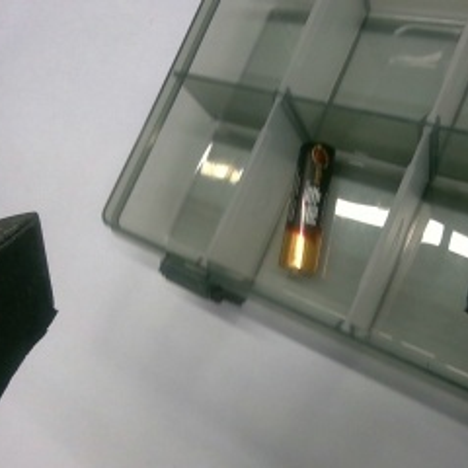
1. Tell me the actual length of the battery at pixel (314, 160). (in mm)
I'd say 51 millimeters.
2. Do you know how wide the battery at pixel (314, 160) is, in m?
Something like 0.012 meters.
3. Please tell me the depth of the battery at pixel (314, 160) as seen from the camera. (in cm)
Approximately 16.4 centimeters.
